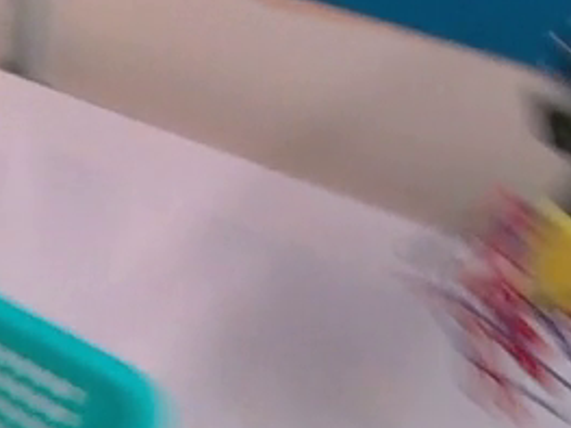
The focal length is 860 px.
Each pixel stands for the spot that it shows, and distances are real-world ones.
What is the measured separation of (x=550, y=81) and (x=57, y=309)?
1.392 ft

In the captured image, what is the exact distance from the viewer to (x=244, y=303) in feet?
1.938

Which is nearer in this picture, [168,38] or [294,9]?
[294,9]

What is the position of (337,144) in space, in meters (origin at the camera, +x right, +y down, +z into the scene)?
(0.045, -0.063, 0.800)

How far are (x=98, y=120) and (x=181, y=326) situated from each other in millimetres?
278

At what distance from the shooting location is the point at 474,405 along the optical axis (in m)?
0.555

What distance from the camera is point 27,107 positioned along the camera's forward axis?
75.8 centimetres

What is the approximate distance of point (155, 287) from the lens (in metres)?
0.583

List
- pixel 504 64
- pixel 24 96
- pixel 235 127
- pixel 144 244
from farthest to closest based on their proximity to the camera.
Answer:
pixel 235 127, pixel 24 96, pixel 504 64, pixel 144 244

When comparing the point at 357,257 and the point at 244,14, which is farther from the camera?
the point at 244,14

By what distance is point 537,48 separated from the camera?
2.303 feet

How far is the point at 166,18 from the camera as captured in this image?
0.808 meters

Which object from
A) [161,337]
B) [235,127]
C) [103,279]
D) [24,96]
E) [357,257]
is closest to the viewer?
[161,337]

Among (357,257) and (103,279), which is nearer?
(103,279)

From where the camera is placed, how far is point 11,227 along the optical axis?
60.5cm

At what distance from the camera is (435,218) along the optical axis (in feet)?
2.615

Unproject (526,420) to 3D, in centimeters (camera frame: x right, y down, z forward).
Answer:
(14.9, 13.0, 55.4)

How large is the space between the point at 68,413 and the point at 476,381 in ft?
0.982

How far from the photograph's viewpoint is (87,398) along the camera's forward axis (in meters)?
0.367

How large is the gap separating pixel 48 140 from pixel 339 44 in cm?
26.5

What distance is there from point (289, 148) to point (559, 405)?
0.354 meters

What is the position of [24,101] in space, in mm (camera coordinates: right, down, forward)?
(-240, -104, 765)
